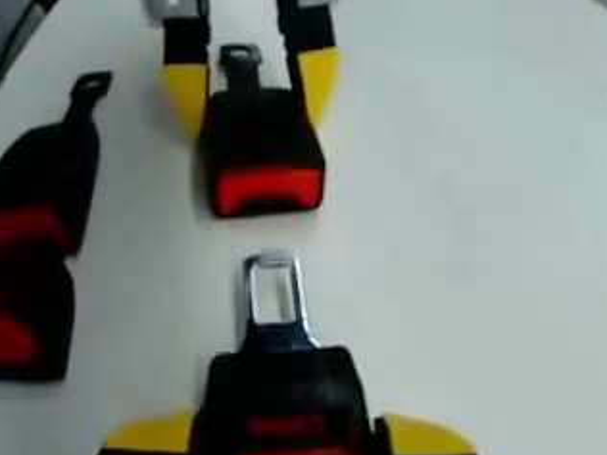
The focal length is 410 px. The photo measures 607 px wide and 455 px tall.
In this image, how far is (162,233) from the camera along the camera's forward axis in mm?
176

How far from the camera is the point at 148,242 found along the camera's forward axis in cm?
17.2

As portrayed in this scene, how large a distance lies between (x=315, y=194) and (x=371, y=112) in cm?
9.8

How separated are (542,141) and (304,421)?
0.268 meters

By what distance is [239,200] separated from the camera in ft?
0.577

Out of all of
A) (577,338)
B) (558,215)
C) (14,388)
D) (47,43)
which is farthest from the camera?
(47,43)

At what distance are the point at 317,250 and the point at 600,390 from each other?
160 millimetres

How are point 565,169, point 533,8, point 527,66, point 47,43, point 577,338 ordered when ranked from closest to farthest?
point 577,338
point 565,169
point 47,43
point 527,66
point 533,8

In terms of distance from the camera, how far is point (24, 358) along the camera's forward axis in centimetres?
11.2

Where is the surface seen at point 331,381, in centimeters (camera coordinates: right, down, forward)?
(0.9, 4.6, 11.6)

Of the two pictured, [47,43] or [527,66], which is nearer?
[47,43]

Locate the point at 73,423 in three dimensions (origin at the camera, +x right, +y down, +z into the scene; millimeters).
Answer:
(-83, 72, 119)

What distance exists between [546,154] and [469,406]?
7.85 inches

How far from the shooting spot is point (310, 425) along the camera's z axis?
10.5 centimetres

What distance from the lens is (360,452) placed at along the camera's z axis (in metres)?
0.102

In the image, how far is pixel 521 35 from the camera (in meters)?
0.409

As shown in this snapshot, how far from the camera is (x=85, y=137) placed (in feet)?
0.584

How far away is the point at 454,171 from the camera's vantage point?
0.225 metres

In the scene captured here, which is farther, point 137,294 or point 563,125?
point 563,125

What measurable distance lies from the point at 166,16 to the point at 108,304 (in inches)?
5.12

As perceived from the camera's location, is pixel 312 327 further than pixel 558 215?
No

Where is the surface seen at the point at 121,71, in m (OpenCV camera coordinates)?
(-0.128, -0.113, 0.256)

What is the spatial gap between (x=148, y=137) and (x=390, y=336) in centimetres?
16.5
